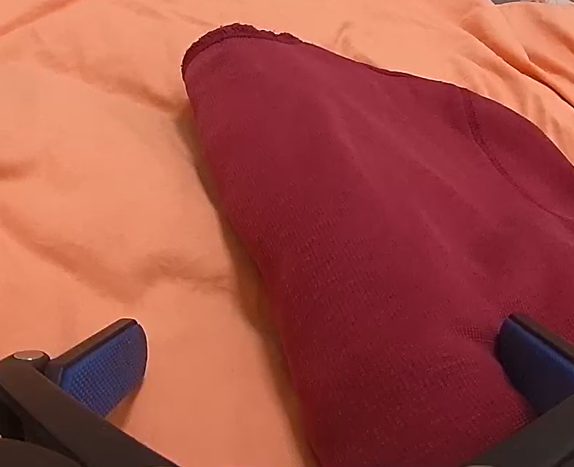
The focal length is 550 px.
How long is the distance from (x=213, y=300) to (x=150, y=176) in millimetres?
67

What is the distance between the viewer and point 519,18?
2.157 feet

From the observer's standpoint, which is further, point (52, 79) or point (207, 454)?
point (52, 79)

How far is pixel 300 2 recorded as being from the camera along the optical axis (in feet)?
1.52

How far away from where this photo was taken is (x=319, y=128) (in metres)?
0.18

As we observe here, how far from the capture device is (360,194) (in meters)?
0.16

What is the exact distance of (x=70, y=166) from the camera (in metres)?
0.21

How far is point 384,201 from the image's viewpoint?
0.16 meters

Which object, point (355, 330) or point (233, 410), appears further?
point (233, 410)

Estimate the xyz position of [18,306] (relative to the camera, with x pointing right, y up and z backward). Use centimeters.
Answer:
(-8.4, -2.4, -15.6)

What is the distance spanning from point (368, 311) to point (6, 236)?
12.6cm

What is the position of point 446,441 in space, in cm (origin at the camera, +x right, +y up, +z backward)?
(3.6, -4.8, -11.7)

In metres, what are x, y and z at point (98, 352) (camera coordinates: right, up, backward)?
(-0.043, -0.027, -0.117)

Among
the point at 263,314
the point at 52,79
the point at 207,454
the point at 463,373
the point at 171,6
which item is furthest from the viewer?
the point at 171,6

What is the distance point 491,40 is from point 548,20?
16.6cm

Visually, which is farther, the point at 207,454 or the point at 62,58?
the point at 62,58

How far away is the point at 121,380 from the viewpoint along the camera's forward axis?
12.7cm

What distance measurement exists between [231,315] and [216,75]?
0.321ft

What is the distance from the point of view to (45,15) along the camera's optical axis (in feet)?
1.02

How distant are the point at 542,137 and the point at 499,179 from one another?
5.8 centimetres

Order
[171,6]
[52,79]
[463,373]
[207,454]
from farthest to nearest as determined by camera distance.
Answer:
[171,6] > [52,79] > [207,454] > [463,373]

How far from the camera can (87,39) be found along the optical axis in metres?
0.30

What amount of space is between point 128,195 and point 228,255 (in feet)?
0.15
